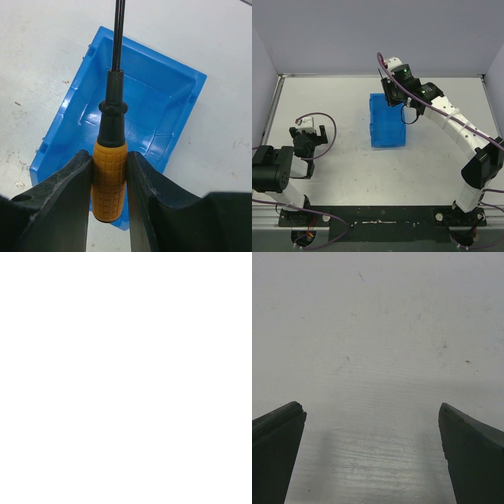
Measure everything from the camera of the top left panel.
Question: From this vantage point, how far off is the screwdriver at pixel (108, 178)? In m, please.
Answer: 0.132 meters

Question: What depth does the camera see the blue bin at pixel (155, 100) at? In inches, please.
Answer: 15.6 inches

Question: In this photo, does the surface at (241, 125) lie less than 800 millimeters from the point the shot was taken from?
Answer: Yes

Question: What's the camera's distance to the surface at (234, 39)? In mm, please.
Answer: 415 millimeters

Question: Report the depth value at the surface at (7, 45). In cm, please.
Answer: 38.8 centimeters

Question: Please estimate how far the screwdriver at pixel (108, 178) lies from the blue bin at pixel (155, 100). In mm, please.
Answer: 281 millimeters

